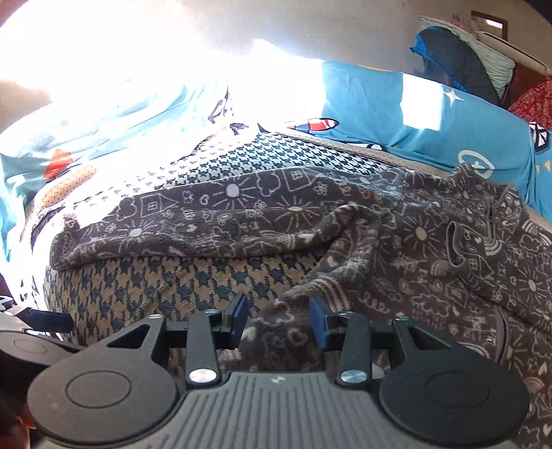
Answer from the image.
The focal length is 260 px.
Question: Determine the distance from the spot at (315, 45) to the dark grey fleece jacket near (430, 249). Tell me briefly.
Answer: That's roughly 91.6 centimetres.

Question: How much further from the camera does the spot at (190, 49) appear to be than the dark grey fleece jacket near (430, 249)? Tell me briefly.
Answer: 31.3 centimetres.

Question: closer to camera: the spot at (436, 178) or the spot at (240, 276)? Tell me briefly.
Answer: The spot at (240, 276), by the look of it.

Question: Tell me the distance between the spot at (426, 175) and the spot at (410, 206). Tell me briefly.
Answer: Best guess: 8.6 centimetres.

